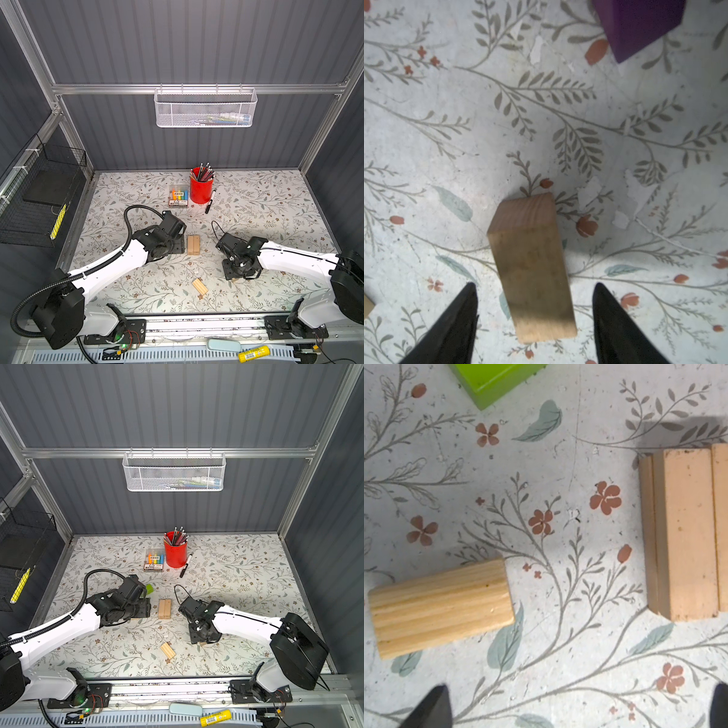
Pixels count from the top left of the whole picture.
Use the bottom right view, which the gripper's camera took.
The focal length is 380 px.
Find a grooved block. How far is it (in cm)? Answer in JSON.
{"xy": [440, 605], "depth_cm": 17.2}
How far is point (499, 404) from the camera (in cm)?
19.5
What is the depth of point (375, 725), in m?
0.178
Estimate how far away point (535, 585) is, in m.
0.193
